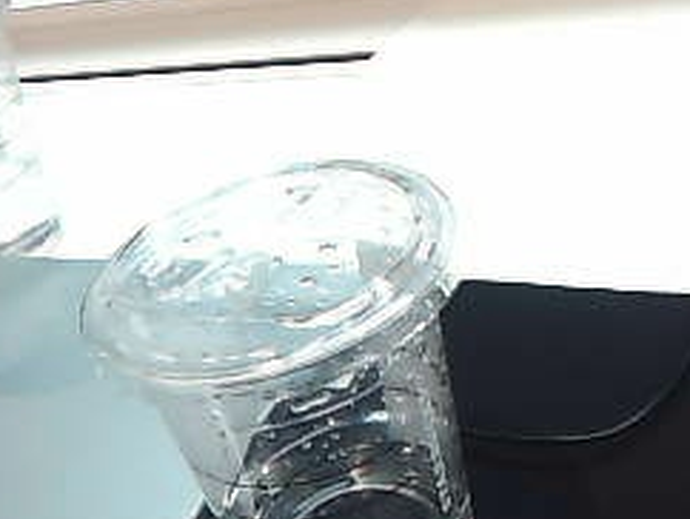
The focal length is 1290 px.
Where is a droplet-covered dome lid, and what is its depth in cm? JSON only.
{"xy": [289, 266], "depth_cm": 30.6}
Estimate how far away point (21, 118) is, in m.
0.601
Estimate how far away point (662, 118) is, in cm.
54.2
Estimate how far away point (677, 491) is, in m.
0.350
